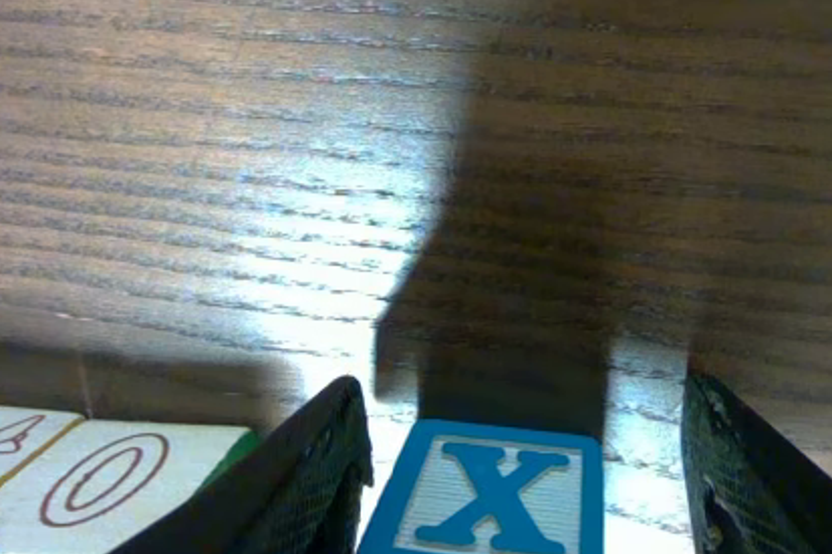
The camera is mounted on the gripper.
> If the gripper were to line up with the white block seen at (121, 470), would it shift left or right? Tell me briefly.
Left, judging by the image.
